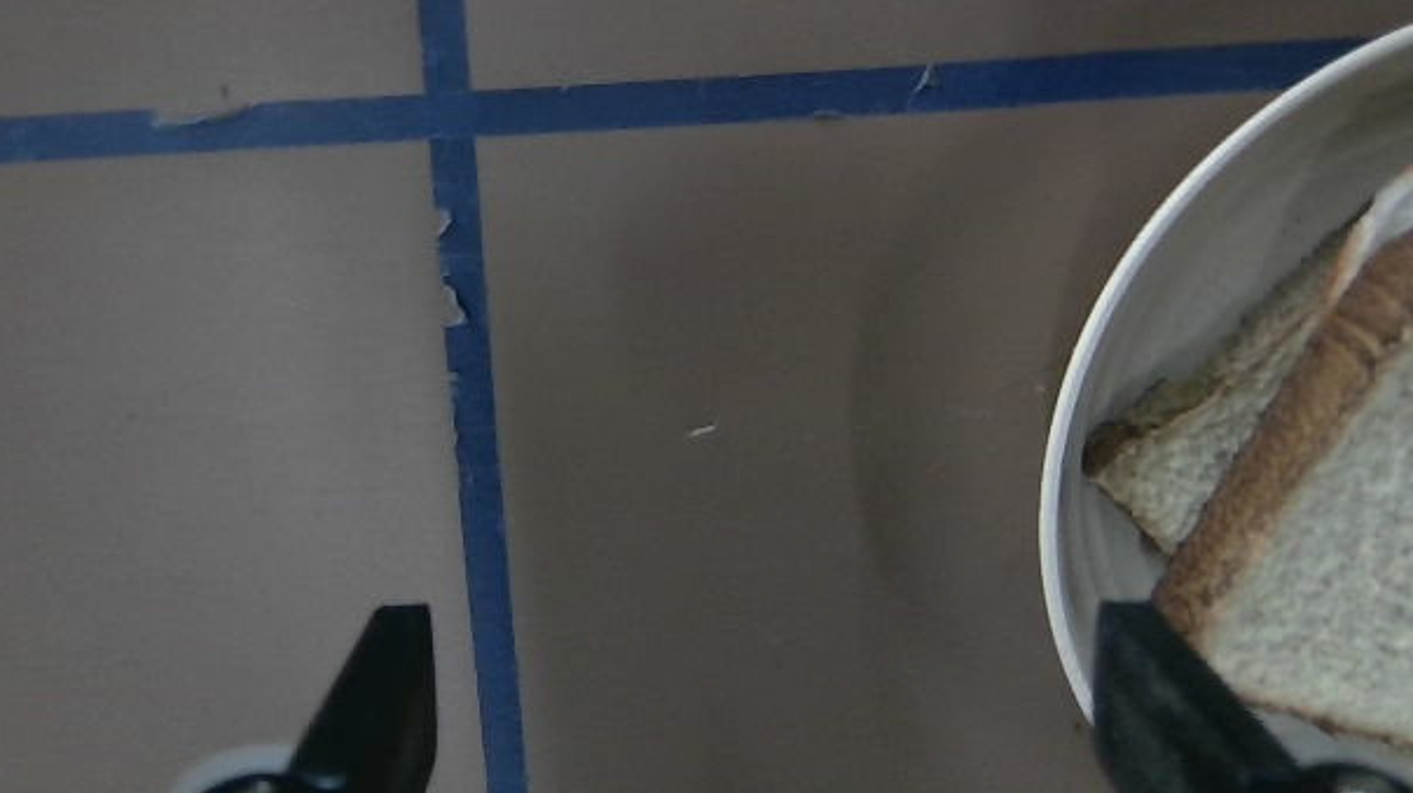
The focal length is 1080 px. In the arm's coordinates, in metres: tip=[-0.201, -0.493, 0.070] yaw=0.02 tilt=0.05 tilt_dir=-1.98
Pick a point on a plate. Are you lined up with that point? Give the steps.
Plate: at (1332, 139)
Where the gripper would land: (737, 437)
Gap right in the picture ≈ 0.117 m
Gap up in the picture ≈ 0.065 m
Picture right, in the arm's axes = (cos(yaw), sin(yaw)) = (cos(0.02), sin(0.02)) = (1.000, 0.020)
Picture up, in the arm's axes = (-sin(yaw), cos(yaw)) = (-0.020, 1.000)
Move = gap right × picture right + gap up × picture up = 0.117 × (1.000, 0.020) + 0.065 × (-0.020, 1.000) = (0.116, 0.067) m
Target = tip + move = (-0.201, -0.493) + (0.116, 0.067) = (-0.085, -0.426) m
Length of the move = √(0.116² + 0.067²) = 0.134 m
Lined up (within 0.02 m)? 0.134 ≥ 0.02, so no
